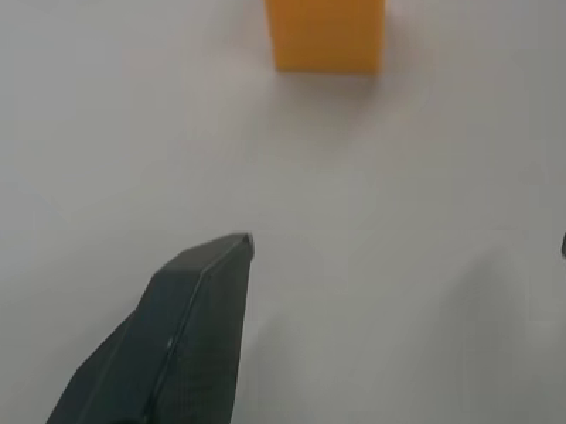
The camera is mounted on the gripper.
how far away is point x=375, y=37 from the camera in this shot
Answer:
5.6 inches
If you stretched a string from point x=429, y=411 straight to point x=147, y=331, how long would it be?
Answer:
2.1 inches
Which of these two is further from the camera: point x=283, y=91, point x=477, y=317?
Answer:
point x=283, y=91
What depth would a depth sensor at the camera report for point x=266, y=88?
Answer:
6.0 inches
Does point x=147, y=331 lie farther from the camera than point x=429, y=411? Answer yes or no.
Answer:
no
